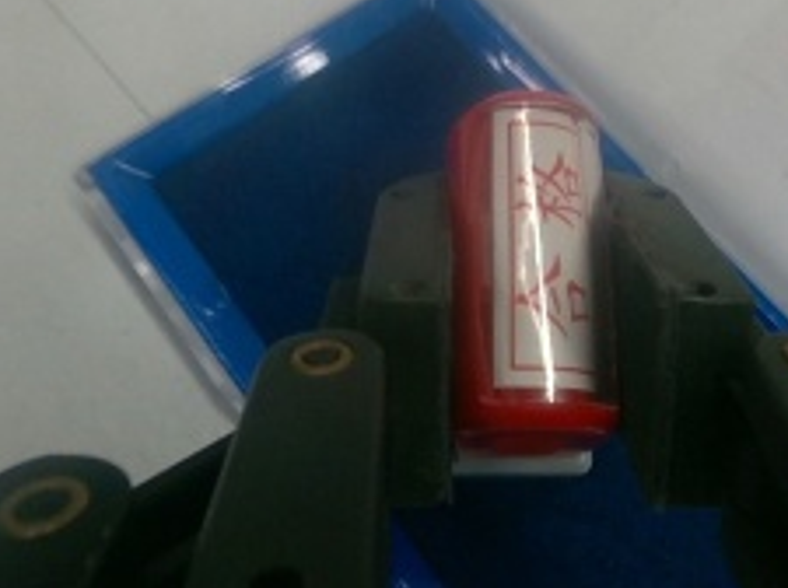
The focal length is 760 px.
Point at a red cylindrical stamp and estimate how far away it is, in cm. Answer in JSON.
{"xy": [534, 411], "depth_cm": 8.2}
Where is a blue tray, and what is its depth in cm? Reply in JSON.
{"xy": [236, 190], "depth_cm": 14.0}
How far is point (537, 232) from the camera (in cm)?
9.0
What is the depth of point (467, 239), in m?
0.09
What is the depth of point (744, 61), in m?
0.18
